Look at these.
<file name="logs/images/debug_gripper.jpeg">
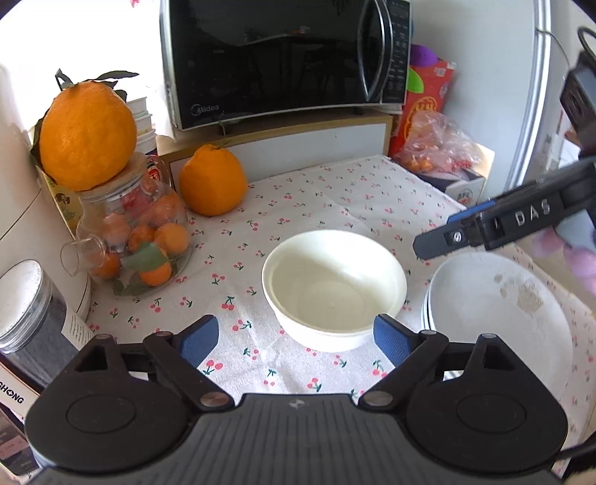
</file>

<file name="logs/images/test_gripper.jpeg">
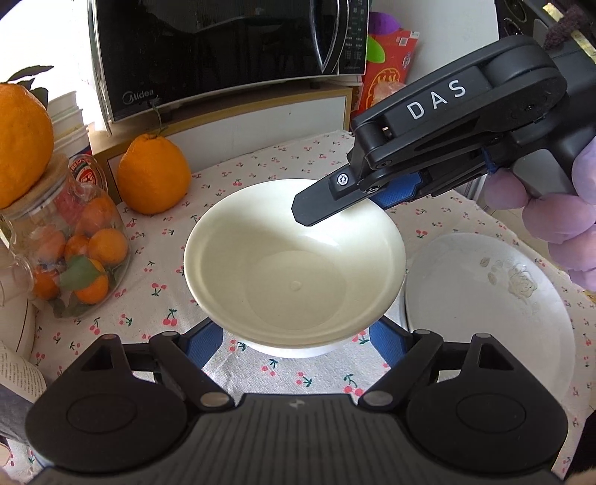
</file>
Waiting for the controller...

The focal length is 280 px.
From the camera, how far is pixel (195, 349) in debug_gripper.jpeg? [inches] 4.2 in.
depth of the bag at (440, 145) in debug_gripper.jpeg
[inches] It's about 26.3 in away.
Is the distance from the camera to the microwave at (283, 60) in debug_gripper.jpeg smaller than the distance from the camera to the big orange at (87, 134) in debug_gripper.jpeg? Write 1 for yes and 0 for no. 0
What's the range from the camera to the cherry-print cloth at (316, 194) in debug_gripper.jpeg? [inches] It's roughly 17.0 in from the lens.
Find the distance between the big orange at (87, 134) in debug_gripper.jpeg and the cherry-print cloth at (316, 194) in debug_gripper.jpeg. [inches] Around 13.3 in.
